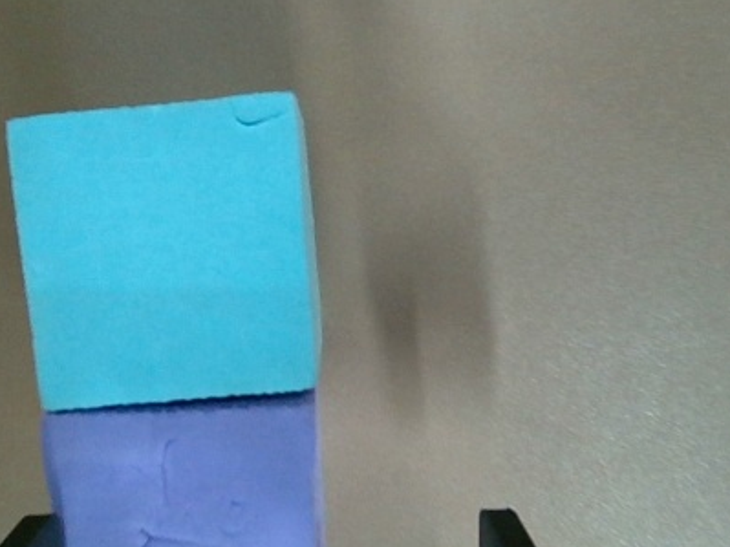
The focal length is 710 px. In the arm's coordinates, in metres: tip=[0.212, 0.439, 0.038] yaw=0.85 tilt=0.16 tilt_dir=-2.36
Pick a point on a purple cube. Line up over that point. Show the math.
Purple cube: pixel (193, 544)
Where the gripper would land: (272, 520)
Gap right in the picture ≈ -0.013 m
Gap up in the picture ≈ 0.002 m
Picture right, in the arm's axes = (cos(yaw), sin(yaw)) = (cos(0.85), sin(0.85)) = (0.660, 0.751)
Picture up, in the arm's axes = (-sin(yaw), cos(yaw)) = (-0.751, 0.660)
Move = gap right · picture right + gap up · picture up = -0.013 · (0.660, 0.751) + 0.002 · (-0.751, 0.660) = (-0.010, -0.008) m
Target = tip + move = (0.212, 0.439) + (-0.010, -0.008) = (0.202, 0.431) m
Length of the move = √((-0.010)² + (-0.008)²) = 0.013 m
Lined up to begin with (within 0.02 m)? 0.013 < 0.02, so yes
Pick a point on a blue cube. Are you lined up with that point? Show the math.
Blue cube: pixel (169, 258)
Where the gripper would land: (272, 520)
Gap right in the picture ≈ -0.016 m
Gap up in the picture ≈ 0.063 m
Picture right, in the arm's axes = (cos(yaw), sin(yaw)) = (cos(0.85), sin(0.85)) = (0.660, 0.751)
Picture up, in the arm's axes = (-sin(yaw), cos(yaw)) = (-0.751, 0.660)
Move = gap right · picture right + gap up · picture up = -0.016 · (0.660, 0.751) + 0.063 · (-0.751, 0.660) = (-0.058, 0.030) m
Target = tip + move = (0.212, 0.439) + (-0.058, 0.030) = (0.154, 0.469) m
Length of the move = √((-0.058)² + 0.030²) = 0.065 m
Lined up (within 0.02 m)? 0.065 ≥ 0.02, so no
